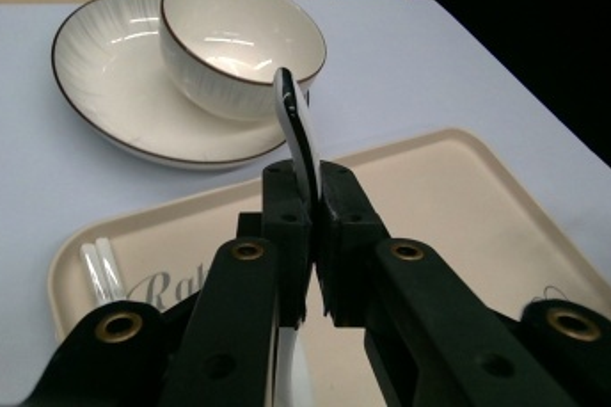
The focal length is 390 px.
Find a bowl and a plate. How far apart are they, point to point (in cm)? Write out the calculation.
Bowl: at (238, 31), depth ≈ 30.3 cm
Plate: at (118, 89), depth ≈ 27.8 cm
Gap in the image plane ≈ 10.0 cm
Depth gap = 30.3 − 27.8 = 2.5 cm
Total distance = √(gap in the image plane² + depth gap²) = √(10.0² + 2.5²) = 10.3 cm
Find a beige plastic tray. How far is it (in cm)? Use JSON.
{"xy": [452, 203], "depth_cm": 33.0}
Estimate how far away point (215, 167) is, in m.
0.245
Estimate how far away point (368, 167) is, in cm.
32.0
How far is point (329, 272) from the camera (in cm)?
8.6
